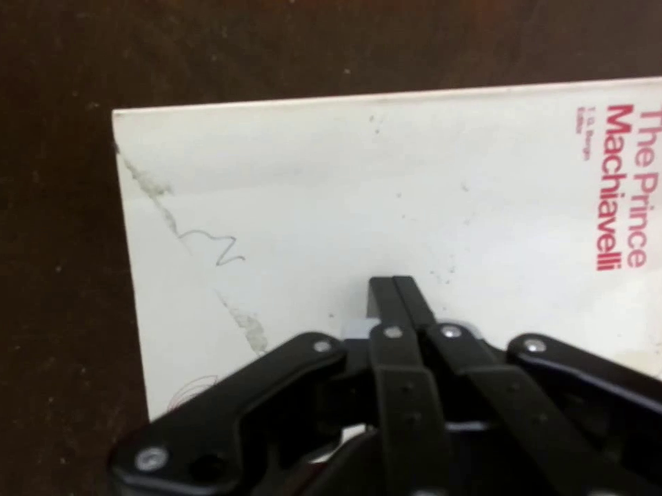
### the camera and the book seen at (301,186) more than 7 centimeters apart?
yes

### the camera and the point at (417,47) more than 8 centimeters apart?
yes

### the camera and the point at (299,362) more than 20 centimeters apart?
no

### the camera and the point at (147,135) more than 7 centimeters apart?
yes

